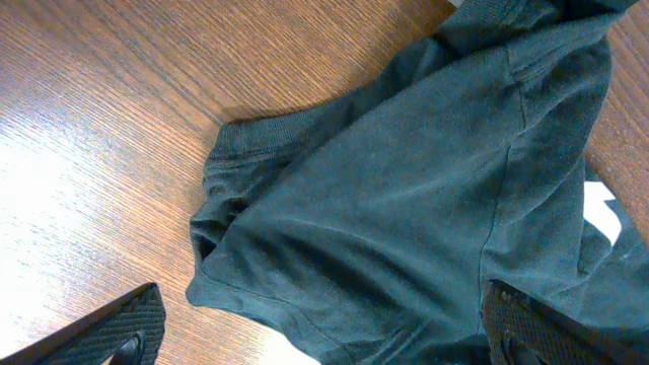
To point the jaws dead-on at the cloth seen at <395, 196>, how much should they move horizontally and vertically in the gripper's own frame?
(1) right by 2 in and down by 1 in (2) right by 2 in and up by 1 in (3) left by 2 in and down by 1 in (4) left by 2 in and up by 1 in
1
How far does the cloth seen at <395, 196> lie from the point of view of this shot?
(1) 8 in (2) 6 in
1
